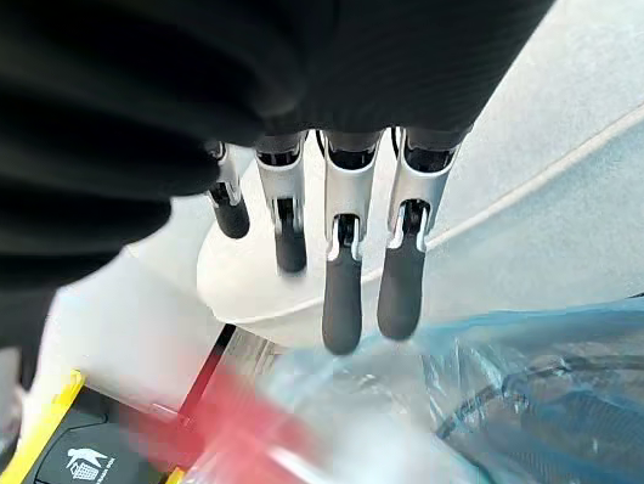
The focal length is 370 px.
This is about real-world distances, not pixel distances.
How far does the point at column 408, row 249 sit from the point at column 642, row 445? Answer: 131mm
distance camera the point at column 642, row 445 Answer: 148mm
In this picture, how far from the camera is the point at column 371, row 94? Answer: 66mm
How far apart, point to point, are the point at column 517, row 62 and the point at column 502, row 404? Answer: 164mm
What is the distance between the camera and the point at column 473, row 403? Answer: 194mm
